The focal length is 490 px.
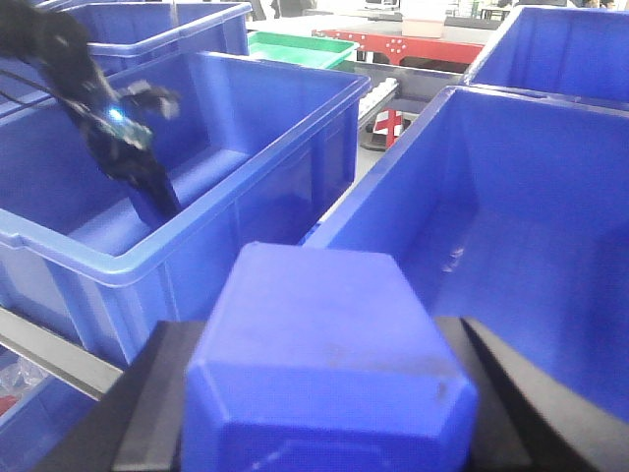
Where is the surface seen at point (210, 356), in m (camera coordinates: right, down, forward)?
(-0.015, 0.019, 0.069)

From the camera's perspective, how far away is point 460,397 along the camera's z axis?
6.7cm

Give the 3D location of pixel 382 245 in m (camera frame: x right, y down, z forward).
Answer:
(0.073, 0.028, 0.514)

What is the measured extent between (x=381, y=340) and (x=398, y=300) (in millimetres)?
16

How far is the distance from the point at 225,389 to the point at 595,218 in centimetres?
65.9

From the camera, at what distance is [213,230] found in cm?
46.0

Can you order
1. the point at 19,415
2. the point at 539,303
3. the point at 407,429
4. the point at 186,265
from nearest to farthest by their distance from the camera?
the point at 407,429, the point at 186,265, the point at 539,303, the point at 19,415

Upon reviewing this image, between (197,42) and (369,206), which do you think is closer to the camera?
(369,206)

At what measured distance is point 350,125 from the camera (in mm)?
678

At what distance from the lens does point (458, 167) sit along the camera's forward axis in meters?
0.674

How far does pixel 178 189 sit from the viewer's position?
2.541 ft

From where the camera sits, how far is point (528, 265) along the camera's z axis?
594mm

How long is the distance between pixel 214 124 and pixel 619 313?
2.175 ft

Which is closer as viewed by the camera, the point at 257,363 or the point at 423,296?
the point at 257,363

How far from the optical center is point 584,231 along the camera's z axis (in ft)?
2.062

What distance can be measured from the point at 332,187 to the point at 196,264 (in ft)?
0.980

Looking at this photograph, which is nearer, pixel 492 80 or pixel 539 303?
pixel 539 303

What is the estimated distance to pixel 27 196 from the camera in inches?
25.00

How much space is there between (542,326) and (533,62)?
2.104ft

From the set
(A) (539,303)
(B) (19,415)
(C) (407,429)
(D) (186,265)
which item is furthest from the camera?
(B) (19,415)

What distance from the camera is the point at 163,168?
60.5cm

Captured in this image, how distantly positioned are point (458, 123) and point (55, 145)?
1.755 ft

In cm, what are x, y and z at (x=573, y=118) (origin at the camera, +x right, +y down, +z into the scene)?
(30.5, -11.8, 57.6)
